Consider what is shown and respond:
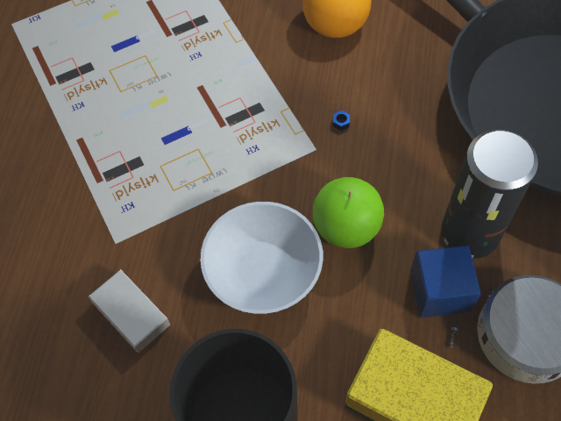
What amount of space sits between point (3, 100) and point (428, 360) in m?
0.492

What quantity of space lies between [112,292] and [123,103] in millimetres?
212

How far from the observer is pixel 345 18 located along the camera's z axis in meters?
0.763

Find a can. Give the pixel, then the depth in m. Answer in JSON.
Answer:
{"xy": [488, 190], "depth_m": 0.580}

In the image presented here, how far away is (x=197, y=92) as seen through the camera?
0.781 meters

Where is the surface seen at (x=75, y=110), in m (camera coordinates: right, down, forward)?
(-0.206, -0.100, 0.774)

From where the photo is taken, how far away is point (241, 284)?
2.226 feet

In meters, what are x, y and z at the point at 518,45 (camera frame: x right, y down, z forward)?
(0.245, -0.170, 0.793)

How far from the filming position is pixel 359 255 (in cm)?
69.3

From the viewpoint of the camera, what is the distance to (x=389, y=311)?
66.7 centimetres

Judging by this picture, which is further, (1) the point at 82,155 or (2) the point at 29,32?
(2) the point at 29,32

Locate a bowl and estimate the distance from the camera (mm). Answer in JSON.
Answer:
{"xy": [261, 257], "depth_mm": 690}

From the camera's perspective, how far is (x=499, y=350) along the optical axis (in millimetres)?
615

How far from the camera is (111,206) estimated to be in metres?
0.723

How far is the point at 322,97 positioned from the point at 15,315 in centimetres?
35.6

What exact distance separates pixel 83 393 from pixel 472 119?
1.441ft

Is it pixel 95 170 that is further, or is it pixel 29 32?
pixel 29 32

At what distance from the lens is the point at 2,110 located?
0.778 meters

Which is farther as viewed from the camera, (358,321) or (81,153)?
(81,153)
